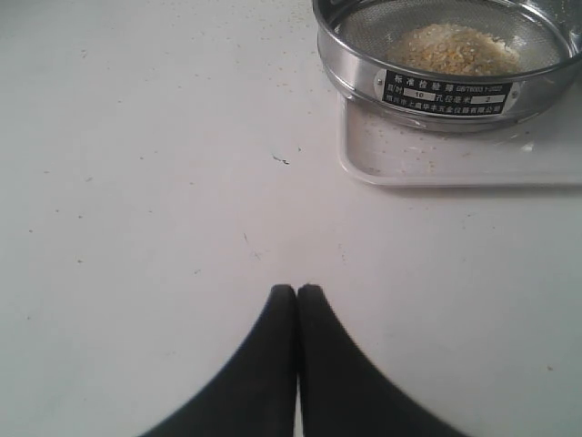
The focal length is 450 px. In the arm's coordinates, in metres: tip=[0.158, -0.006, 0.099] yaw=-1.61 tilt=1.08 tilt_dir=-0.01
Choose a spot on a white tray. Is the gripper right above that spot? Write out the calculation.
White tray: at (536, 152)
Going straight down, the gripper lands at: (304, 427)
Offset right in the image: about 0.157 m
Offset up in the image: about 0.165 m
Image right, in the arm's axes = (cos(yaw), sin(yaw)) = (cos(-1.61), sin(-1.61)) = (-0.039, -0.999)
Image up, in the arm's axes = (-sin(yaw), cos(yaw)) = (0.999, -0.039)
Move = offset right * image right + offset up * image up = 0.157 * (-0.039, -0.999) + 0.165 * (0.999, -0.039) = (0.159, -0.163) m
Goal = tip + move = (0.158, -0.006) + (0.159, -0.163) = (0.317, -0.169) m
Distance to move = sqrt(0.159^2 + (-0.163)^2) = 0.228 m
Lined up (within 0.02 m)? 0.228 >= 0.02, so no
